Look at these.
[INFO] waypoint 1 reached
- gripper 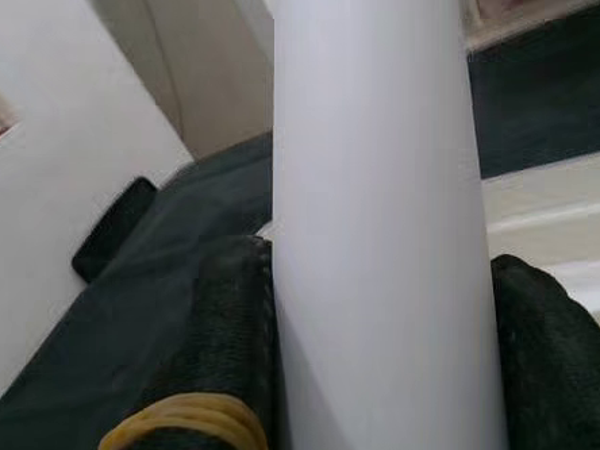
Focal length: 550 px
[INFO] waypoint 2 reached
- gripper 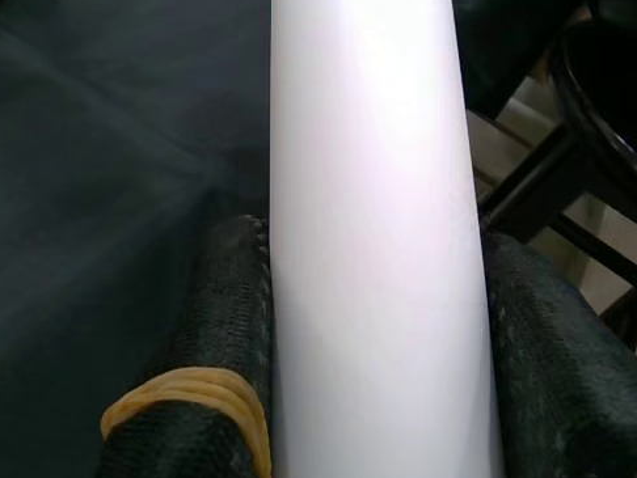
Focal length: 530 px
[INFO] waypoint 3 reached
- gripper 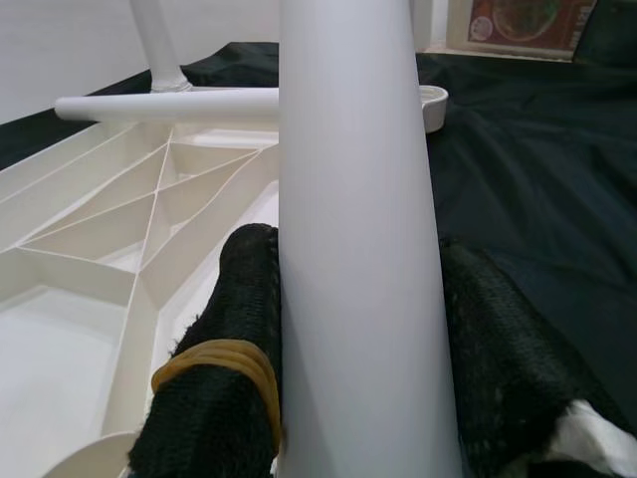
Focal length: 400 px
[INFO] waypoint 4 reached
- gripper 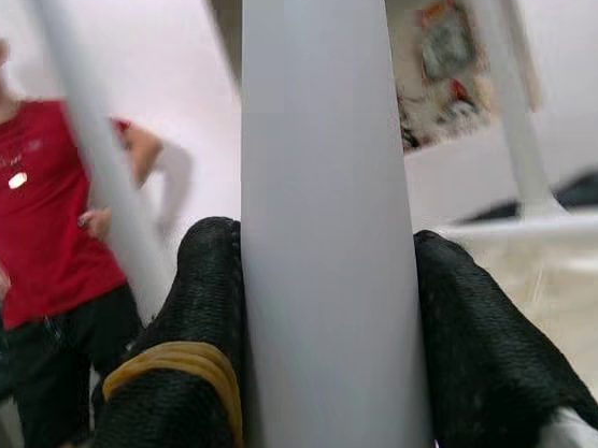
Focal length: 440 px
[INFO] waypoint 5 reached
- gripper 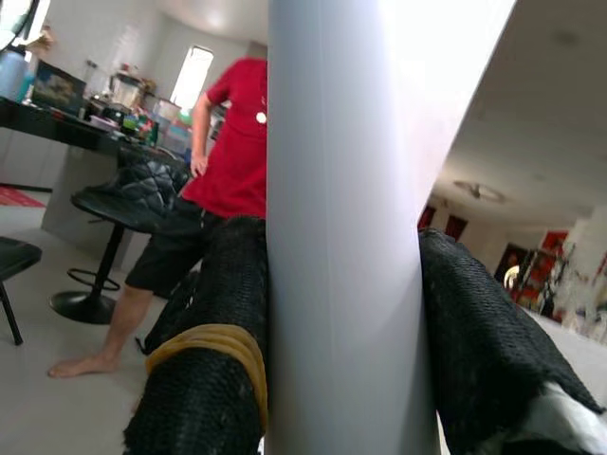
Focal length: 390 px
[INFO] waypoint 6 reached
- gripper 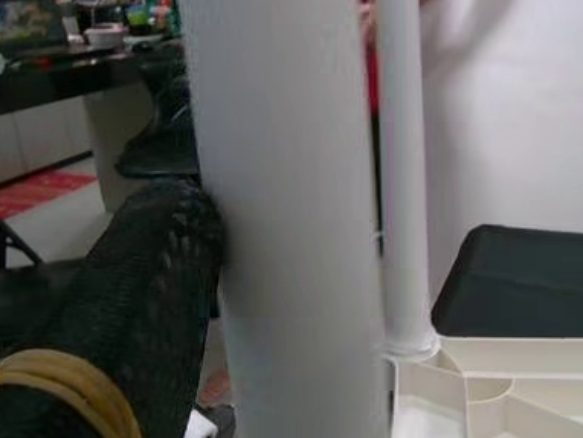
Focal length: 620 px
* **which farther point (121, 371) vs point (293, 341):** point (293, 341)
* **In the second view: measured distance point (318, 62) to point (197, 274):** 0.04 meters
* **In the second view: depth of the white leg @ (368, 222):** 0.07 meters
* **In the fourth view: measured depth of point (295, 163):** 0.08 meters
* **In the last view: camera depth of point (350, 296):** 0.10 meters
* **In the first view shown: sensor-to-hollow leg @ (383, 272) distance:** 0.07 meters
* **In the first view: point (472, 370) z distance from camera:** 0.07 meters
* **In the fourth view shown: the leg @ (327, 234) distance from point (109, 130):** 0.36 meters
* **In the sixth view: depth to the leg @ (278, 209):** 0.10 meters
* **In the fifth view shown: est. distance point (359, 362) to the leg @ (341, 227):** 0.02 meters
